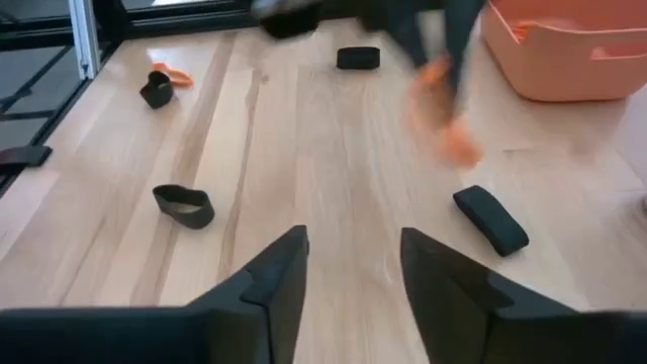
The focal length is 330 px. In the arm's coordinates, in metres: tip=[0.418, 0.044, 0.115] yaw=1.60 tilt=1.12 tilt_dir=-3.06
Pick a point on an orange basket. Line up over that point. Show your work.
Orange basket: pixel (567, 44)
Where the gripper would land: (367, 351)
Error right in the picture ≈ 0.190 m
Error up in the picture ≈ 0.215 m
Picture right, in the arm's axes = (cos(yaw), sin(yaw)) = (cos(1.60), sin(1.60)) = (-0.029, 1.000)
Picture up, in the arm's axes = (-sin(yaw), cos(yaw)) = (-1.000, -0.029)
Move = error right × picture right + error up × picture up = 0.190 × (-0.029, 1.000) + 0.215 × (-1.000, -0.029) = (-0.221, 0.184) m
Goal = tip + move = (0.418, 0.044) + (-0.221, 0.184) = (0.197, 0.228) m
Length of the move = √((-0.221)² + 0.184²) = 0.288 m
Lined up before the move (within 0.02 m)? 0.288 ≥ 0.02, so no
